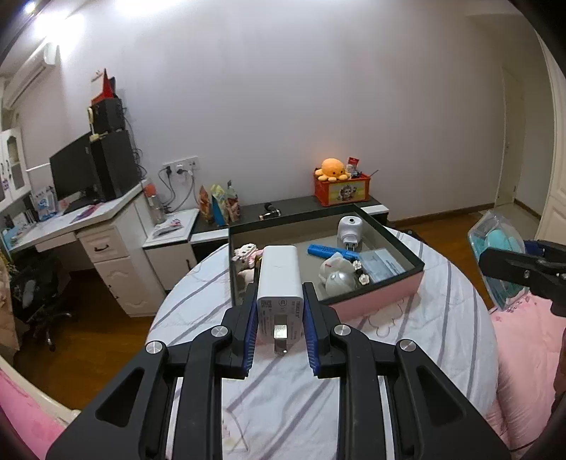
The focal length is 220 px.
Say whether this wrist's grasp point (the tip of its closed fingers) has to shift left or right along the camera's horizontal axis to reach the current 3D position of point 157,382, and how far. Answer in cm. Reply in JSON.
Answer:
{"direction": "left", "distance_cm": 3.8}

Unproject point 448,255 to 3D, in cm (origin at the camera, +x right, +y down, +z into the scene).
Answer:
(135.2, 17.6, 134.2)

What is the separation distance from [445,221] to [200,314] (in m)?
2.39

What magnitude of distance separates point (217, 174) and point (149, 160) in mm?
488

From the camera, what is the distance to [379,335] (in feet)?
0.81

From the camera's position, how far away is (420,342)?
218mm

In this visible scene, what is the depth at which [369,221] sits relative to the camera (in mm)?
414

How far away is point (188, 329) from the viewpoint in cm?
28.4

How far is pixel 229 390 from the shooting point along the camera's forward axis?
203mm

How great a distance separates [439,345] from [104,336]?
1.66 metres

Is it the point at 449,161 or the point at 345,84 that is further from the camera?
the point at 449,161

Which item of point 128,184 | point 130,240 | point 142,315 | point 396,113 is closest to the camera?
point 130,240

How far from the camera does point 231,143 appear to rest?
125.9 cm

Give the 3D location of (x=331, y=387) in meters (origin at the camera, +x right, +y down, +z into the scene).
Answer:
(0.061, 0.175, 0.197)

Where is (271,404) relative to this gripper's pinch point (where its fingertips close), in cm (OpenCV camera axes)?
(-0.7, 15.4, 5.5)

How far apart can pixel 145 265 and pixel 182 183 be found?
58.1cm

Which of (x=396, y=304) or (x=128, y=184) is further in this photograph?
(x=128, y=184)

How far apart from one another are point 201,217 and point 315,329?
1.37m

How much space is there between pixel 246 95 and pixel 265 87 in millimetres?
125

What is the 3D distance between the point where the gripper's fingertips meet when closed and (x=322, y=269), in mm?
213

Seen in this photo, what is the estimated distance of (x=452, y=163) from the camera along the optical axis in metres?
1.53

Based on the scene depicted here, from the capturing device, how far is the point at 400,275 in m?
0.26

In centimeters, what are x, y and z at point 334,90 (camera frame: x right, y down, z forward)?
(36.9, -93.1, 117.0)

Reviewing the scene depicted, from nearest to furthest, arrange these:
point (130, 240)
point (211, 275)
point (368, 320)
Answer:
point (368, 320)
point (211, 275)
point (130, 240)

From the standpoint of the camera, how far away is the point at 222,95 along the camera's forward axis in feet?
3.61

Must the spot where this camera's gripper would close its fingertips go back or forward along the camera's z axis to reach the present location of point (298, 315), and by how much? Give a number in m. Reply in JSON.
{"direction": "back", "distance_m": 0.027}

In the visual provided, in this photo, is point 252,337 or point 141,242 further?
point 141,242
